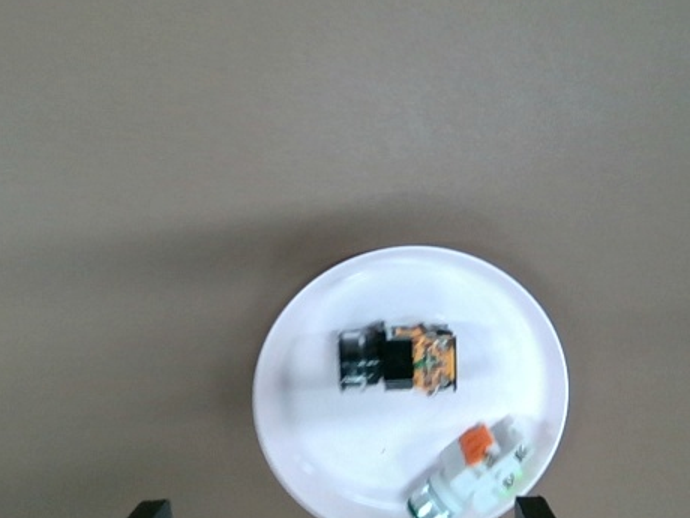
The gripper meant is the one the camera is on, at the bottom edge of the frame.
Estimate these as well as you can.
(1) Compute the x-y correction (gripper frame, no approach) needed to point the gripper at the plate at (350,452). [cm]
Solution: 0.7 centimetres left, 6.0 centimetres down
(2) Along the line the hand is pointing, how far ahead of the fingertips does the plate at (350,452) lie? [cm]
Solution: roughly 19.2 centimetres
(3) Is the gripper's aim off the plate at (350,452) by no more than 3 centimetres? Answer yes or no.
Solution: no
